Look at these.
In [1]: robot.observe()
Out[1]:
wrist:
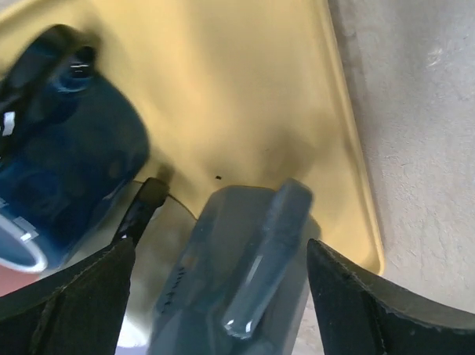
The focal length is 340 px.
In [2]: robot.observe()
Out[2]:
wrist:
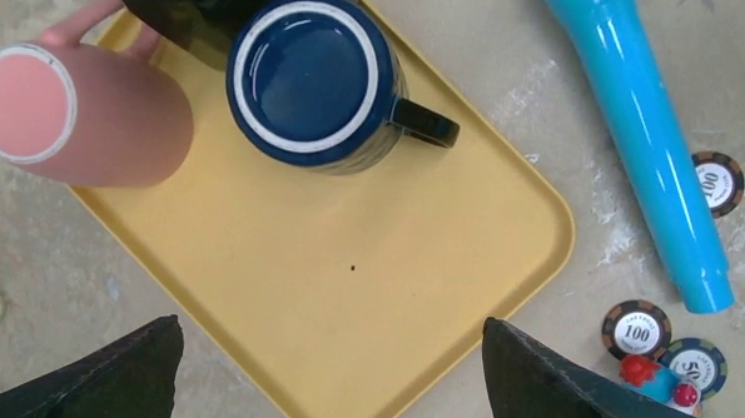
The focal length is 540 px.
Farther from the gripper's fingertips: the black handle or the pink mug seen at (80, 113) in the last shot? pink mug
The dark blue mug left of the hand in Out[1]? Yes
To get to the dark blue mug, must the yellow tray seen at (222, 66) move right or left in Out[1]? left
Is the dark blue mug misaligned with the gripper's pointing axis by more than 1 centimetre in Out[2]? Yes
